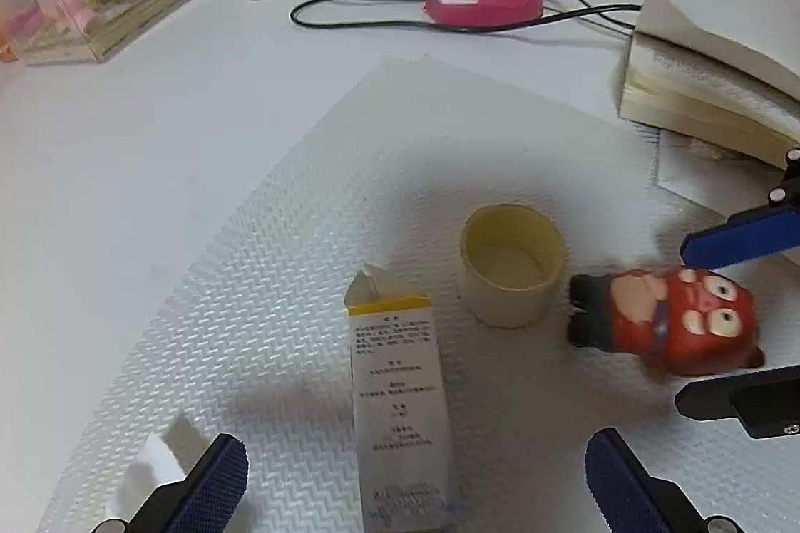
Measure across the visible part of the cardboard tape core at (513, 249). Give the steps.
Physical size ≈ 4.4 cm
Endpoints: (513, 203), (513, 328)
Size in pixels = 328 − 203 = 125 px
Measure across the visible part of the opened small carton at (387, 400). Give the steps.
Physical size ≈ 2.3 cm
Endpoints: (352, 404), (446, 396)
Size in pixels = √((446 − 352)² + (404 − 396)²) = 94 px
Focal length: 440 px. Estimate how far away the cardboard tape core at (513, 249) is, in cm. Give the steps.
Distance from the camera = focal length × physical size ÷ size in pixels = 440 × 4.4 ÷ 125 = 15.5 cm
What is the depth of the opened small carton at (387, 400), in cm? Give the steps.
Distance from the camera = focal length × physical size ÷ size in pixels = 440 × 2.3 ÷ 94 = 10.8 cm
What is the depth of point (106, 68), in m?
0.276
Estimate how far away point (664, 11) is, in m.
0.163
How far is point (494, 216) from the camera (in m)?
0.150
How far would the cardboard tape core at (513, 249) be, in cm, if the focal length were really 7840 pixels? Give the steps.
Distance from the camera = focal length × physical size ÷ size in pixels = 7840 × 4.4 ÷ 125 = 276.0 cm
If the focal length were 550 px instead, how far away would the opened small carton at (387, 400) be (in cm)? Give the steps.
Distance from the camera = focal length × physical size ÷ size in pixels = 550 × 2.3 ÷ 94 = 13.5 cm
